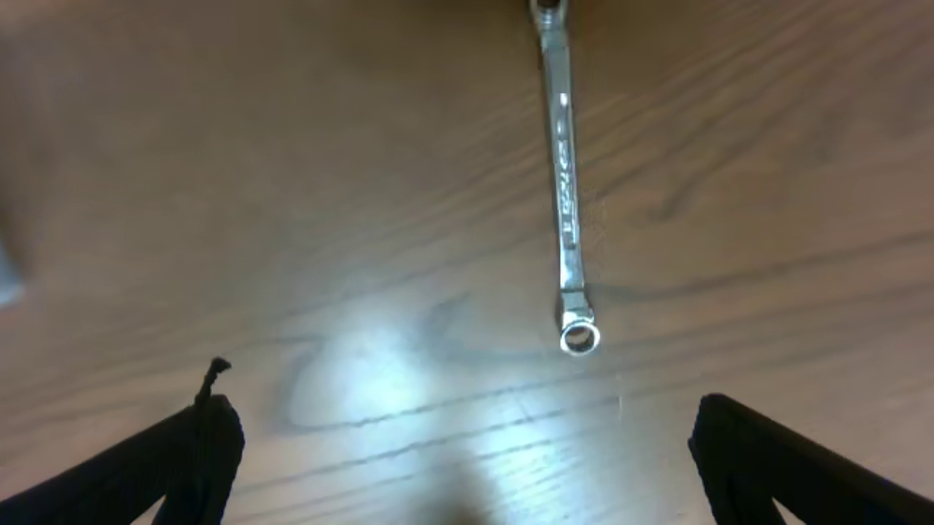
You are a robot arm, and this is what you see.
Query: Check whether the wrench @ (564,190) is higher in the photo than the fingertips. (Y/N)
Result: Y.
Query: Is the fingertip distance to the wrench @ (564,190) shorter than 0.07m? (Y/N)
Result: N.
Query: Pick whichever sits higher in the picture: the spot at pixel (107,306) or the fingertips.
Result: The spot at pixel (107,306).
